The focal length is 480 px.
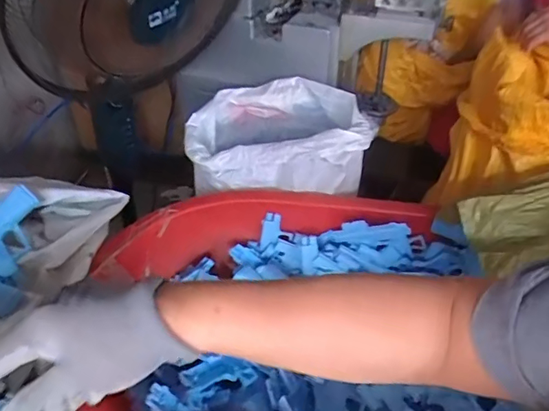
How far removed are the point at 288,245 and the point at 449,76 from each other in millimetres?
671

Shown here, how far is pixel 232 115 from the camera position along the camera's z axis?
117.1 centimetres

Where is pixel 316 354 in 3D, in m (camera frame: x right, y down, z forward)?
(0.029, 0.103, 0.330)

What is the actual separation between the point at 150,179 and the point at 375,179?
2.223 feet

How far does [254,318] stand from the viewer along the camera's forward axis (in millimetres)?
309

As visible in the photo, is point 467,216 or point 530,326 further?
point 467,216

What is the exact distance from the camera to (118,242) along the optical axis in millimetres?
824

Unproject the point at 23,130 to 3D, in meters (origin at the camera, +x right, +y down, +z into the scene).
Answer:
(-0.815, -0.244, 1.542)

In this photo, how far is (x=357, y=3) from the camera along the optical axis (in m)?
1.04

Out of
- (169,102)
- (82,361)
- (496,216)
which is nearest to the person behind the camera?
(82,361)

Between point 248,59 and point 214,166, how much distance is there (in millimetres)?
393

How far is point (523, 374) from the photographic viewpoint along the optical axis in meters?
0.29

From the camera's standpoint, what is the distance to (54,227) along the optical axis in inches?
32.94

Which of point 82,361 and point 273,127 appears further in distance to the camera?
point 273,127

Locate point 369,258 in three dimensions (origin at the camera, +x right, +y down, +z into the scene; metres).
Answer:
(0.178, 0.099, 0.894)

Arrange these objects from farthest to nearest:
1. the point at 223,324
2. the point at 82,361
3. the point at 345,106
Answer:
the point at 345,106, the point at 223,324, the point at 82,361

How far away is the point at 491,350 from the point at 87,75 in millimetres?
831

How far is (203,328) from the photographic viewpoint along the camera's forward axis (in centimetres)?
29.7

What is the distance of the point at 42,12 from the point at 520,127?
2.675 feet

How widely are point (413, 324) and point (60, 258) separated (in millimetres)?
589

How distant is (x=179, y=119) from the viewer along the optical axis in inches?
57.85

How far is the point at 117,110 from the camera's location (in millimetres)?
1040
